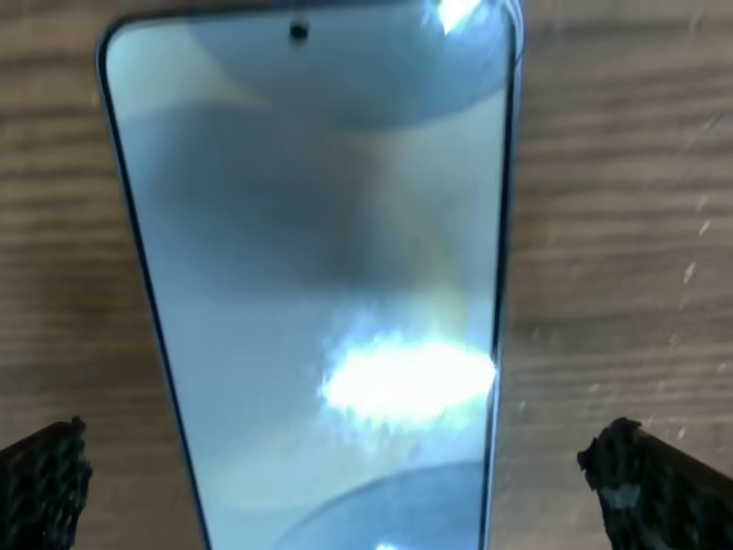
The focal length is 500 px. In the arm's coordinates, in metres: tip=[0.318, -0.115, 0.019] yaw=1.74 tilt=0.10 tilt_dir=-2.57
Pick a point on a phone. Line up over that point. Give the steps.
Phone: at (313, 119)
Where the gripper would land: (323, 384)
Offset right in the image ≈ -0.002 m
Offset up in the image ≈ 0.059 m
Image right, in the arm's axes = (cos(yaw), sin(yaw)) = (cos(1.74), sin(1.74)) = (-0.168, 0.986)
Image up, in the arm's axes = (-sin(yaw), cos(yaw)) = (-0.986, -0.168)
Move = offset right × image right + offset up × image up = -0.002 × (-0.168, 0.986) + 0.059 × (-0.986, -0.168) = (-0.058, -0.012) m
New position = tip + move = (0.318, -0.115) + (-0.058, -0.012) = (0.260, -0.127) m
Distance to move = √((-0.058)² + (-0.012)²) = 0.059 m
Lined up already (within 0.02 m)? 0.059 ≥ 0.02, so no
